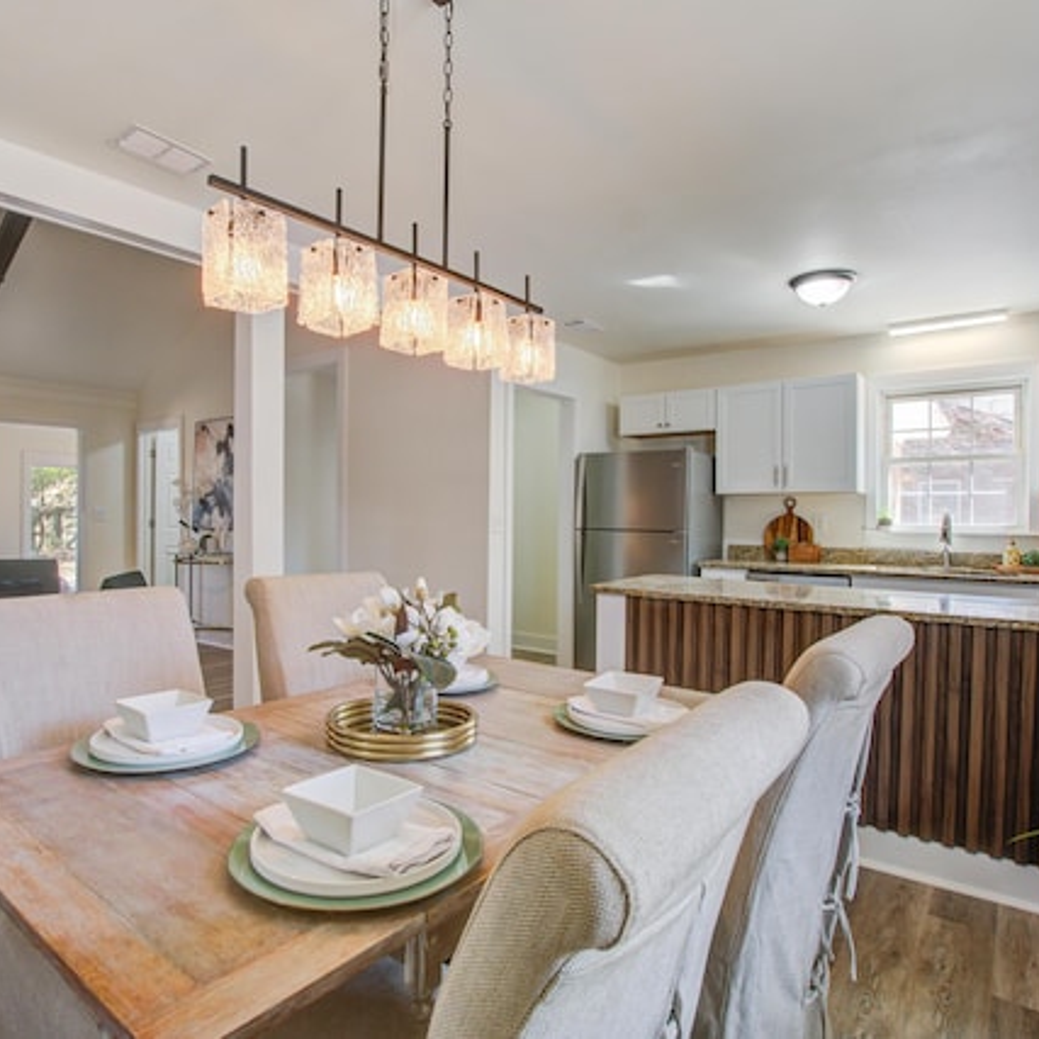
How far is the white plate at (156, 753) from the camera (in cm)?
127.7
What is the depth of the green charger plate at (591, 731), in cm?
150.9
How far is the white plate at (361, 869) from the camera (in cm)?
86.7
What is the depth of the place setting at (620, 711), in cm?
153.4
